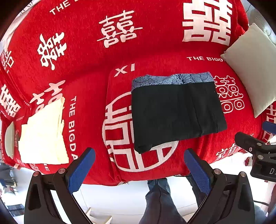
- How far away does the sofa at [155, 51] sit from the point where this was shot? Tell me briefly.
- Roughly 424 mm from the viewpoint.
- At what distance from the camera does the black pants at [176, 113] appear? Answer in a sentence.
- Its depth is about 273 mm.
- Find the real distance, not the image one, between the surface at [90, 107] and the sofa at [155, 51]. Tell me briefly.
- approx 387 mm
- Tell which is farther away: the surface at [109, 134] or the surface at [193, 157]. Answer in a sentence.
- It would be the surface at [109, 134].
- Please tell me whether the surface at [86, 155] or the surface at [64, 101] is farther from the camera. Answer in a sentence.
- It would be the surface at [64, 101].
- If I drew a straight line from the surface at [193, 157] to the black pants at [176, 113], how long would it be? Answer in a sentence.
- My estimate is 196 mm.
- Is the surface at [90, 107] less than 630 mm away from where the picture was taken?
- Yes.
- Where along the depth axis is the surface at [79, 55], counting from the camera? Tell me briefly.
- 369 mm from the camera.
